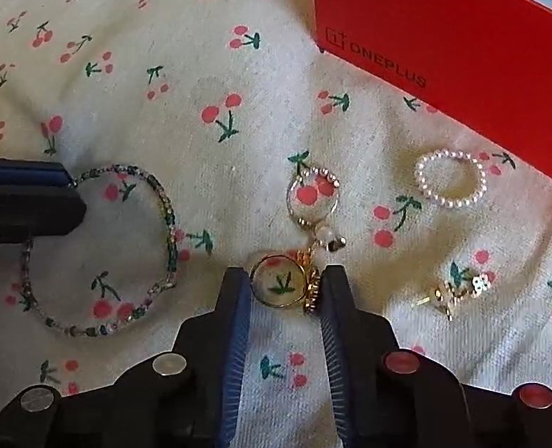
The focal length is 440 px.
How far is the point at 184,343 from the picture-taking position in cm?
9.1

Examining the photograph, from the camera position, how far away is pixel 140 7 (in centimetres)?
17.0

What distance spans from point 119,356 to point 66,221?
4.7 centimetres

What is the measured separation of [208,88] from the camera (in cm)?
14.5

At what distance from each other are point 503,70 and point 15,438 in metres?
0.140

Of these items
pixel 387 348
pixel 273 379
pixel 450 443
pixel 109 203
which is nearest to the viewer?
pixel 450 443

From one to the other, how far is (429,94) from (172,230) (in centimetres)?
9.3

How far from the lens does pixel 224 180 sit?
0.441ft

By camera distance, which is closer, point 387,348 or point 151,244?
point 387,348

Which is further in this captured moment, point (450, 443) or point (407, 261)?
point (407, 261)

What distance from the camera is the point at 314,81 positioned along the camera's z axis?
146mm

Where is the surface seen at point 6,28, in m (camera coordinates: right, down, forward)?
(-0.151, -0.102, 0.192)

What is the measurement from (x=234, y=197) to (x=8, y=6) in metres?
0.204

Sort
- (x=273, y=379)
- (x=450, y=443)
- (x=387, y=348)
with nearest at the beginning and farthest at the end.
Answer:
(x=450, y=443) → (x=387, y=348) → (x=273, y=379)

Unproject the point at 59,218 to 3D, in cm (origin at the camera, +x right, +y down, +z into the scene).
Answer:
(-7.0, 0.0, 13.0)

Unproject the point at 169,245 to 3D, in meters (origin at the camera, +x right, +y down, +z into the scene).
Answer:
(-0.032, 0.007, 0.130)

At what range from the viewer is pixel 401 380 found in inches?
2.99

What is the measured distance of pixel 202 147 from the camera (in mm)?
138

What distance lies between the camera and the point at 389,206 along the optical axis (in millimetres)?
126

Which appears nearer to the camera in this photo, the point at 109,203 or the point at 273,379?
the point at 273,379

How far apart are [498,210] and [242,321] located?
0.080 metres

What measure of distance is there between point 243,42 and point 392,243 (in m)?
0.089

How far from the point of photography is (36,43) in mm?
178
